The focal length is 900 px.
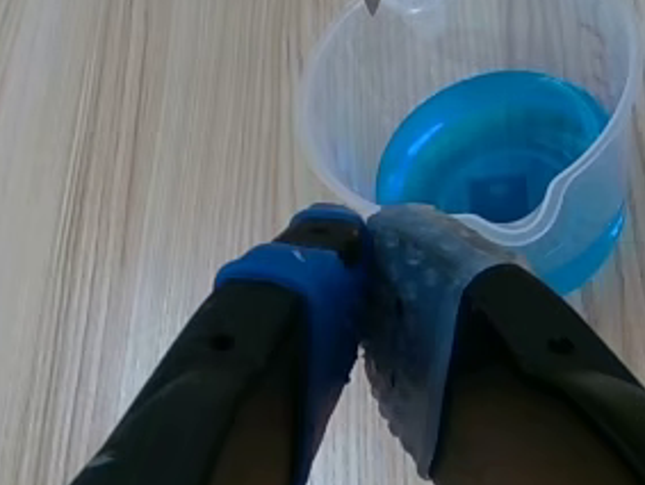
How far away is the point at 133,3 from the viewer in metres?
0.447

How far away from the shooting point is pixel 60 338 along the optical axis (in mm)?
362

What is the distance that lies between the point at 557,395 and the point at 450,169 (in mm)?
227

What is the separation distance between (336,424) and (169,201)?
0.128 m

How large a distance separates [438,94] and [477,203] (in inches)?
1.56

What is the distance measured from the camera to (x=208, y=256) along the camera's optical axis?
0.356 meters

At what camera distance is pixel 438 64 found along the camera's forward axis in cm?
29.8

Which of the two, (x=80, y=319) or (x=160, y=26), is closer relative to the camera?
(x=80, y=319)

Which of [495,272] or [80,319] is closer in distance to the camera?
[495,272]

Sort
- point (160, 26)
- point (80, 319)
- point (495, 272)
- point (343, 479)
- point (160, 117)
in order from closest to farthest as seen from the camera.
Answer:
point (495, 272) < point (343, 479) < point (80, 319) < point (160, 117) < point (160, 26)

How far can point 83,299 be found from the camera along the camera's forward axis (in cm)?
36.8

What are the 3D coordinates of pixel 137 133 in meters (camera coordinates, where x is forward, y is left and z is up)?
(0.402, 0.083, 0.049)

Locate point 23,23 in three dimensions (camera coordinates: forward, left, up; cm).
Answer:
(47.3, 16.0, 11.7)

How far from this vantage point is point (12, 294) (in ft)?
1.255

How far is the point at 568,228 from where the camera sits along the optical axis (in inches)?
9.68

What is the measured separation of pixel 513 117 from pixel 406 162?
3.8cm

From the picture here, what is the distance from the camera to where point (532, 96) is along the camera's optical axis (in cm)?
29.8

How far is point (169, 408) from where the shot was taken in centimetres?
8.0

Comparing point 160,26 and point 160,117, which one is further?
point 160,26

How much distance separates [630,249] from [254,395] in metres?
0.238

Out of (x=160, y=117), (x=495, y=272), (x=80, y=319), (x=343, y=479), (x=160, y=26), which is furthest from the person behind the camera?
(x=160, y=26)

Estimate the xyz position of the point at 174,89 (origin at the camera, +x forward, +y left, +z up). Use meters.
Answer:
(0.408, 0.068, 0.070)
